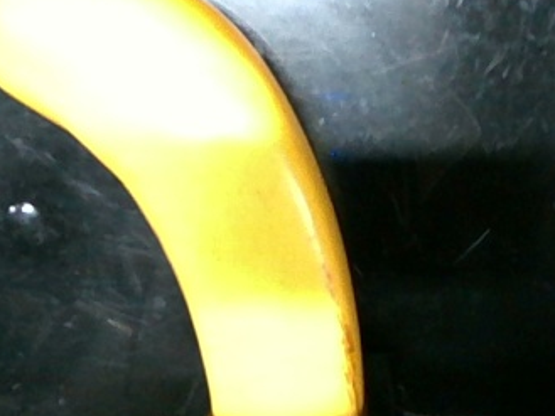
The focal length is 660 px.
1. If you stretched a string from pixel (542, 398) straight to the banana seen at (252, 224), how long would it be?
The distance is about 9.5 cm.
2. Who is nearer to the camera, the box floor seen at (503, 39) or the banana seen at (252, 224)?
That would be the banana.
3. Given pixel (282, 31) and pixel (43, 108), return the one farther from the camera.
Pixel (282, 31).
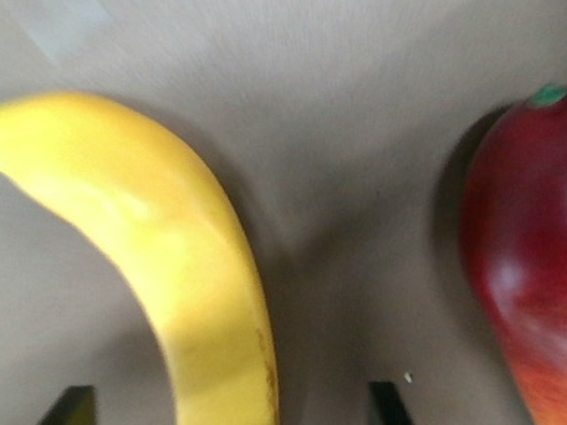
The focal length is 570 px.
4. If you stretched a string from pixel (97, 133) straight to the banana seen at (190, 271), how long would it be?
The distance is about 4.6 cm.
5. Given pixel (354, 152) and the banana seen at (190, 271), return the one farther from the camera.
Pixel (354, 152).
